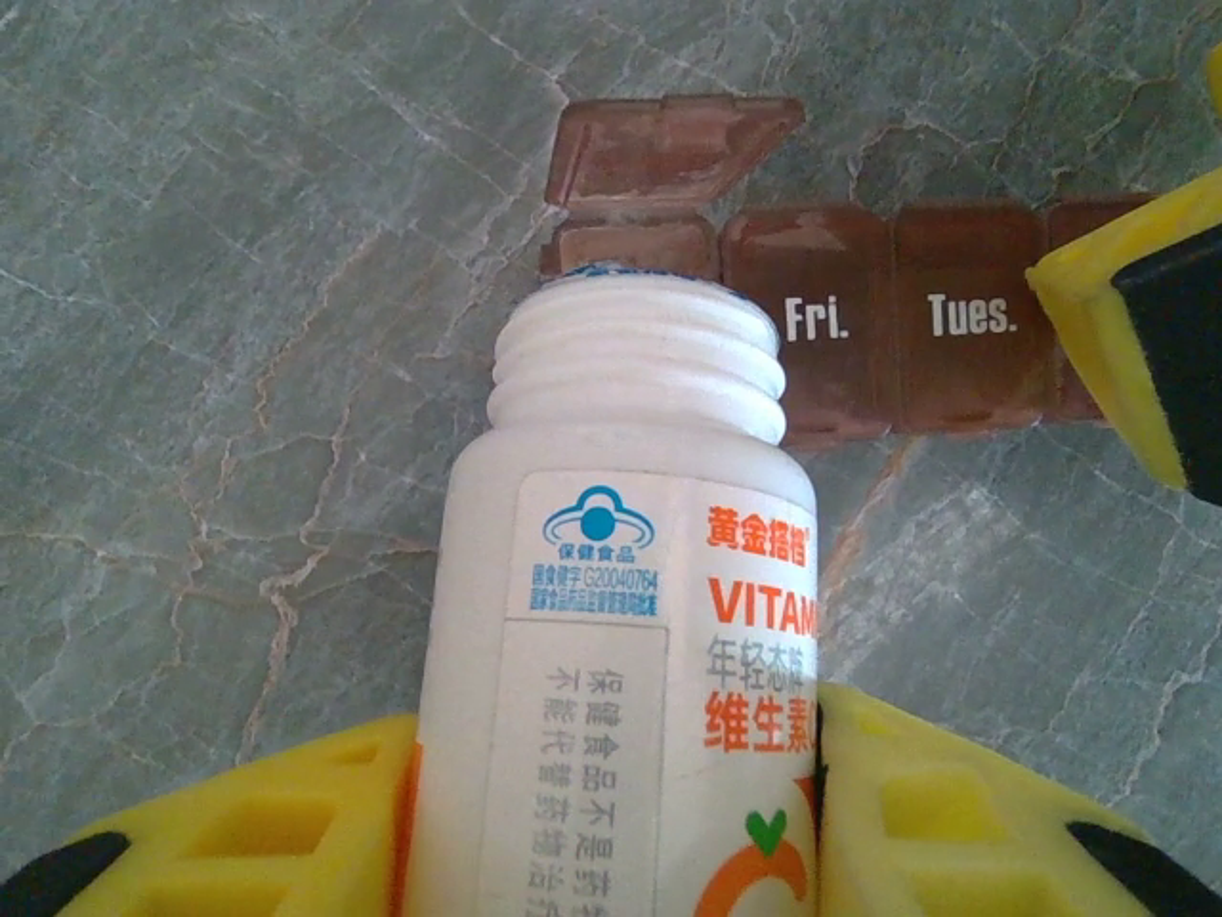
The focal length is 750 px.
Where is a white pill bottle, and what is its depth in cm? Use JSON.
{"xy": [617, 749], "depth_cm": 6.3}
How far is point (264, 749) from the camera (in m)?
0.14
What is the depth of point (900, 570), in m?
0.15
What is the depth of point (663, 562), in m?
0.07
